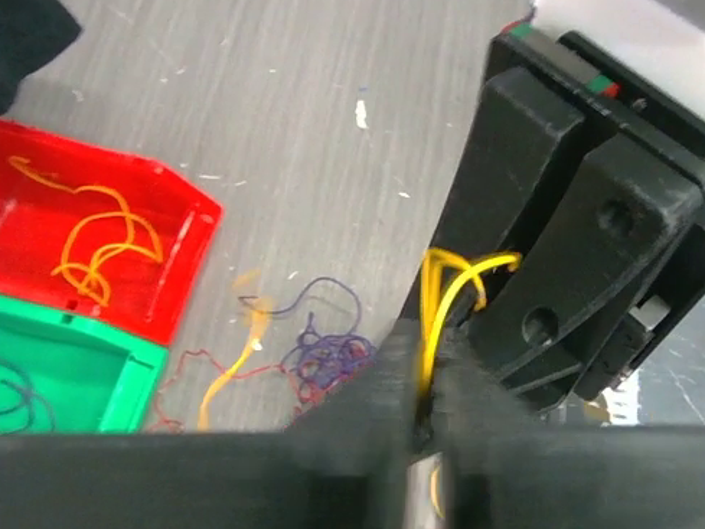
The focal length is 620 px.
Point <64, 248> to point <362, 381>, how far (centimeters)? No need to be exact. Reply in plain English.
Straight line: 48 cm.
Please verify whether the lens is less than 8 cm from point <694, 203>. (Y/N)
N
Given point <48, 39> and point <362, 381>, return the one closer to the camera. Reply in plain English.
Looks like point <362, 381>.
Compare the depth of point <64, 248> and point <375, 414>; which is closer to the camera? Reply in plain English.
That would be point <375, 414>.
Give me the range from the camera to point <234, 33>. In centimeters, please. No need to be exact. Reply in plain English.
The depth is 61 cm.
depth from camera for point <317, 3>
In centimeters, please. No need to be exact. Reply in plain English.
I'd say 63 cm.
